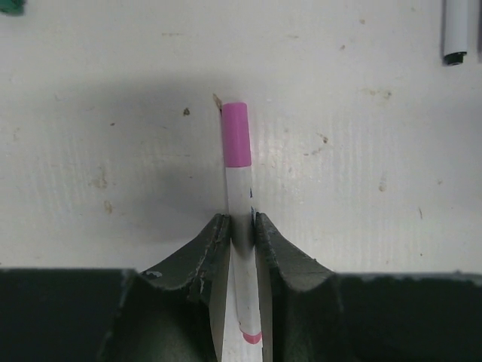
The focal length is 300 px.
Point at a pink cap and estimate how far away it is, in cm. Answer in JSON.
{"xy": [236, 148], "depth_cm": 14.1}
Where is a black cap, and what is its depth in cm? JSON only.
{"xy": [456, 58], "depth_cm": 15.6}
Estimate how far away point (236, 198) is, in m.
0.144
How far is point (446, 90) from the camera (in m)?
0.161
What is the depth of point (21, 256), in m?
0.141
